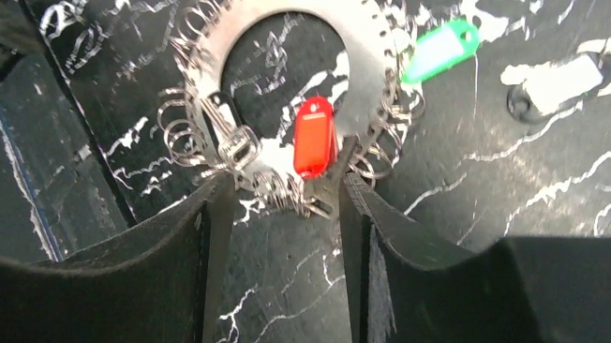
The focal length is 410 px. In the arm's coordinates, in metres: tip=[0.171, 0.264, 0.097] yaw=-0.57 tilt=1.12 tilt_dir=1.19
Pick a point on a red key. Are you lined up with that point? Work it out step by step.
Red key: pixel (314, 150)
Going straight down, the gripper lands at: (345, 194)
Gap right in the picture ≈ -0.012 m
Gap up in the picture ≈ 0.023 m
Picture right, in the arm's axes = (cos(yaw), sin(yaw)) = (cos(-0.57), sin(-0.57)) = (0.842, -0.540)
Picture up, in the arm's axes = (-sin(yaw), cos(yaw)) = (0.540, 0.842)
Move = gap right × picture right + gap up × picture up = -0.012 × (0.842, -0.540) + 0.023 × (0.540, 0.842) = (0.002, 0.026) m
New position = tip + move = (0.171, 0.264) + (0.002, 0.026) = (0.173, 0.290) m
Length of the move = √(0.002² + 0.026²) = 0.026 m
Lined up (within 0.02 m)? 0.026 ≥ 0.02, so no
